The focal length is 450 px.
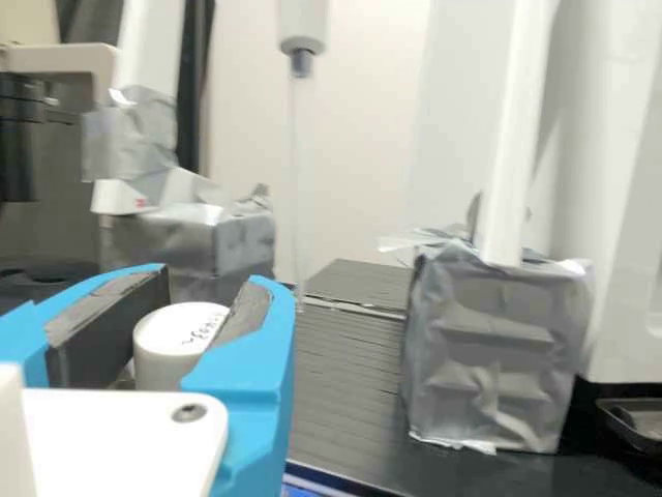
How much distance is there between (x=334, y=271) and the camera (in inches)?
26.44

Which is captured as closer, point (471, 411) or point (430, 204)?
point (471, 411)

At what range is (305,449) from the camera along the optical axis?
258mm

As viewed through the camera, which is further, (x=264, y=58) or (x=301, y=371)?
(x=264, y=58)

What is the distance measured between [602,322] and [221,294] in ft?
0.820

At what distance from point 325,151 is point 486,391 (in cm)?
86.7

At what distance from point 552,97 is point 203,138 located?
3.283 ft

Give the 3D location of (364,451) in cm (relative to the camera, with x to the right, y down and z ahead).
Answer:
(1.7, 11.7, 26.1)

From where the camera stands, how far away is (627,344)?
10.93 inches

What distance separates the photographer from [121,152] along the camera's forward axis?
315 mm

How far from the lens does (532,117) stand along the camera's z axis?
258 mm

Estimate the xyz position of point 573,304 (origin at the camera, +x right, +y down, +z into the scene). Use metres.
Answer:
(0.133, 0.032, 0.254)

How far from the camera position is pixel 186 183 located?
0.375 meters

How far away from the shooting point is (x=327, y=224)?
109.3 cm

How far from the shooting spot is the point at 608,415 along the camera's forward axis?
0.265 m

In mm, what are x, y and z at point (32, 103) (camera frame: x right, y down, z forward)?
(-265, -127, 400)

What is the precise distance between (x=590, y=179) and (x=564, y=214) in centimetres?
2.9

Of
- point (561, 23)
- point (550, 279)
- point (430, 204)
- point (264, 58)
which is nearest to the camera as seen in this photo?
point (550, 279)

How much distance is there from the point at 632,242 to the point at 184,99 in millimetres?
1063

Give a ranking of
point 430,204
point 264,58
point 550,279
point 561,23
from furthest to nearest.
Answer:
point 264,58
point 430,204
point 561,23
point 550,279

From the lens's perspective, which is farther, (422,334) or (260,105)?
(260,105)

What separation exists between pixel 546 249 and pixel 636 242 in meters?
0.060

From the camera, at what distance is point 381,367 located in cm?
36.9
